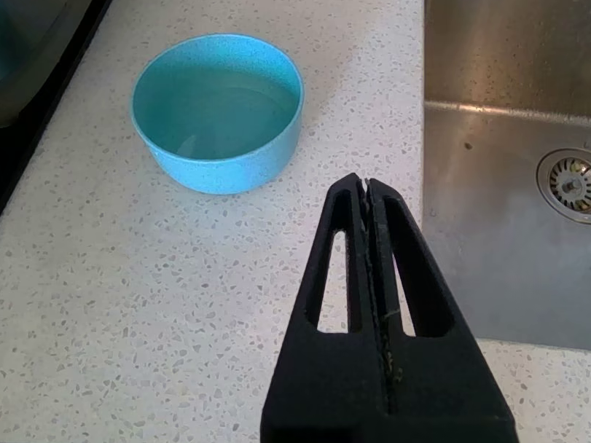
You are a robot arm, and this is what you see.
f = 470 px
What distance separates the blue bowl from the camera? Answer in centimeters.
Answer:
35 centimeters
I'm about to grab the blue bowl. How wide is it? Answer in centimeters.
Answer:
11 centimeters
